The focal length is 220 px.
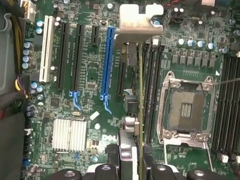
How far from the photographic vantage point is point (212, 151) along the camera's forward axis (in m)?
0.305

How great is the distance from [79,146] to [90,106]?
0.184 feet

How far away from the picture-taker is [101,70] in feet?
0.964

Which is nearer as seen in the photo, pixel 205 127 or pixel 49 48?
pixel 49 48

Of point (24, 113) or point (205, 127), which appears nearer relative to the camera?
point (24, 113)

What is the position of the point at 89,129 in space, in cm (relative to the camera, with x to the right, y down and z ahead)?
(-4.3, 5.4, 30.0)

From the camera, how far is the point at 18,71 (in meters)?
0.285

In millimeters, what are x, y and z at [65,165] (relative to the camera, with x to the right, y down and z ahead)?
(-76, 105, 303)

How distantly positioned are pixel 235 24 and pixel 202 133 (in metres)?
0.160

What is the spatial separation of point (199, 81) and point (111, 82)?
0.402 ft

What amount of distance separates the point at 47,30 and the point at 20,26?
1.28 inches

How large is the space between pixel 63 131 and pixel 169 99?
15.2 centimetres

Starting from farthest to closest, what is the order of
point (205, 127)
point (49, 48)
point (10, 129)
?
point (205, 127)
point (49, 48)
point (10, 129)

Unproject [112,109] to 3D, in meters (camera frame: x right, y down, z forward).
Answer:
(-0.011, 0.027, 0.299)

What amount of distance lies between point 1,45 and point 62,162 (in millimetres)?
173

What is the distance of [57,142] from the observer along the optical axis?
293 mm

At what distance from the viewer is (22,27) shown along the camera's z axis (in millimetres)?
277

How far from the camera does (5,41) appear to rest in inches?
10.08

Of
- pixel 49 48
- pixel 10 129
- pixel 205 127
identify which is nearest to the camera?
pixel 10 129

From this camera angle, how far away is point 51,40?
0.918 ft

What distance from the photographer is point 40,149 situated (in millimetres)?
300

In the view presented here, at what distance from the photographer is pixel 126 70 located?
293 mm
